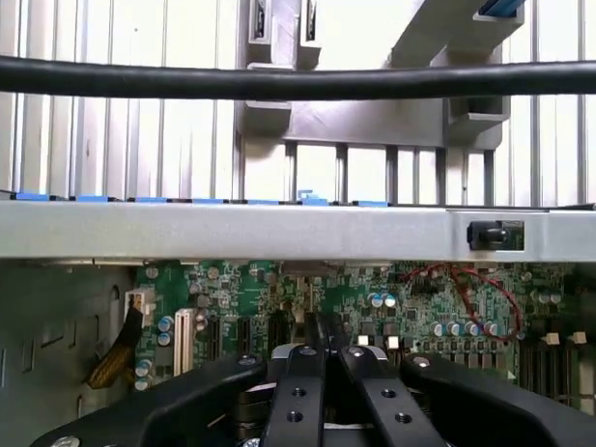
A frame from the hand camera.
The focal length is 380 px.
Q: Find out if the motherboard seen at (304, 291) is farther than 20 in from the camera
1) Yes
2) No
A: 2)
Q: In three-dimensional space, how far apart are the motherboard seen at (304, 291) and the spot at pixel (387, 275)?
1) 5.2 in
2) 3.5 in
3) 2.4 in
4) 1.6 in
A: 3)
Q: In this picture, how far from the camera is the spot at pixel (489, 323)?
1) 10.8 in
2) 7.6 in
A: 1)
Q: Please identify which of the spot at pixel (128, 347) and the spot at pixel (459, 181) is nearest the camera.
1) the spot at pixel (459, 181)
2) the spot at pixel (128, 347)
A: 2)
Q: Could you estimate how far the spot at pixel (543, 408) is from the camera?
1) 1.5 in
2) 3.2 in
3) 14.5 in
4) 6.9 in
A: 2)
